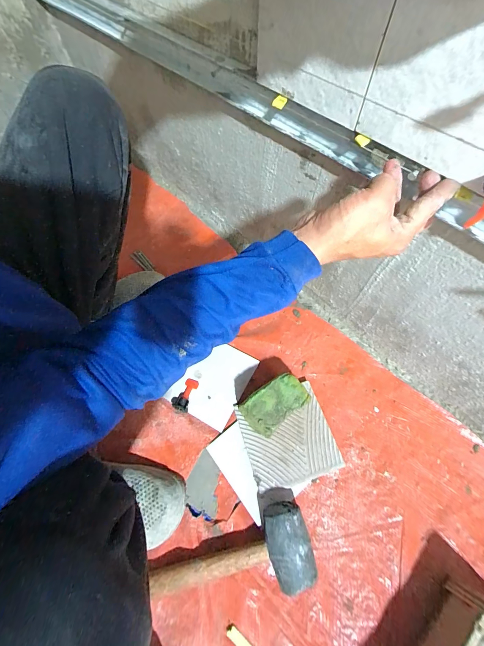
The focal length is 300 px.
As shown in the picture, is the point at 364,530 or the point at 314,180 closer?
the point at 314,180

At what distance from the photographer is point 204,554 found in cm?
46.4

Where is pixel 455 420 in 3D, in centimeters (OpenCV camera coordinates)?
(37.3, 16.7, 54.1)

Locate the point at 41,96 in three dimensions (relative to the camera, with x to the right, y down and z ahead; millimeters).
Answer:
(-218, -247, 308)

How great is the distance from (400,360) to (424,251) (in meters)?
0.26

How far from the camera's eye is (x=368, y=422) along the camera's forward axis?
21.88 inches

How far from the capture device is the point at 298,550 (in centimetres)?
42.9

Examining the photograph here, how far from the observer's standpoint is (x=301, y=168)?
17.00 inches

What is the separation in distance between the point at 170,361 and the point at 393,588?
486mm

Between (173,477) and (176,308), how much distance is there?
0.36 metres

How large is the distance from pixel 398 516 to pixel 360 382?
21.3 centimetres

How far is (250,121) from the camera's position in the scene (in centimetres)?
44.9

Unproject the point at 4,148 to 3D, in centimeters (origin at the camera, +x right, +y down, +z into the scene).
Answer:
(-27.8, -20.5, 33.5)

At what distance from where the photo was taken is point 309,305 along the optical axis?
0.66 meters

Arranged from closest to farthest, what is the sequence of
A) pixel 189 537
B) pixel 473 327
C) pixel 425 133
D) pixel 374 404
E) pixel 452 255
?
pixel 425 133 → pixel 452 255 → pixel 473 327 → pixel 189 537 → pixel 374 404

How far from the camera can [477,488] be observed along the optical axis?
1.659 ft

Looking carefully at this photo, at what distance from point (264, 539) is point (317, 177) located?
535 millimetres

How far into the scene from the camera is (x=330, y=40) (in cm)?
27.1

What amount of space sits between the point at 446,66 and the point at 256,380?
49.9cm

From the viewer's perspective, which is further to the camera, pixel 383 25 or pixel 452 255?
pixel 452 255

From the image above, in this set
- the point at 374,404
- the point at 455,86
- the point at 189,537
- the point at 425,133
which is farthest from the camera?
the point at 374,404

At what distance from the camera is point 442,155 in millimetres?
267
